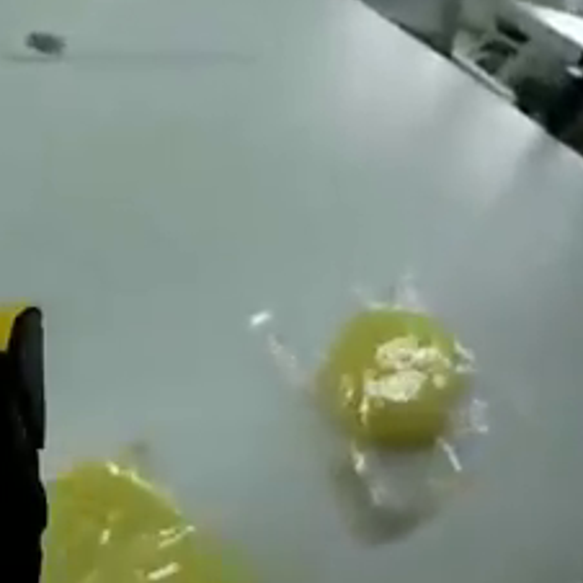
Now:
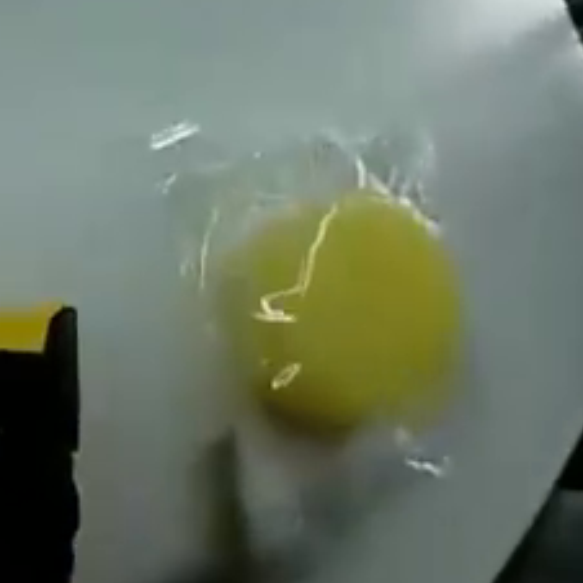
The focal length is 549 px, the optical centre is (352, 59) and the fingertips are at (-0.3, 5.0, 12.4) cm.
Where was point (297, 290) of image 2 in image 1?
[370, 364]
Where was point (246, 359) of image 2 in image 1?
[349, 421]
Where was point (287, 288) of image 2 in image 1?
[363, 367]
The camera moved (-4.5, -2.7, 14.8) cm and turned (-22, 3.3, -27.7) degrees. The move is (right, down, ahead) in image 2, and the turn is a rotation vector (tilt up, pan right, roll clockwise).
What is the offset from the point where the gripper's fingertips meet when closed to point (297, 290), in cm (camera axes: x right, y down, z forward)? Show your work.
In image 1: (370, 364)
Lens distortion: too large to triangulate
Depth by eye ≈ 15.0 cm
Right of the camera ≈ -1.6 cm
Down from the camera ≈ 6.7 cm
From the fingertips = (right, down, depth) - fingertips = (-1.6, 6.7, 15.0) - (-0.3, 5.0, 12.4) = (-1.3, 1.7, 2.6) cm
Between the fingers? no
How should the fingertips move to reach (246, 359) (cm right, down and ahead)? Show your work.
In image 1: (349, 421)
Lens distortion: too large to triangulate
Depth by eye ≈ 13.5 cm
Right of the camera ≈ -3.0 cm
Down from the camera ≈ 8.4 cm
From the fingertips = (right, down, depth) - fingertips = (-3.0, 8.4, 13.5) - (-0.3, 5.0, 12.4) = (-2.7, 3.4, 1.1) cm
Between the fingers? no
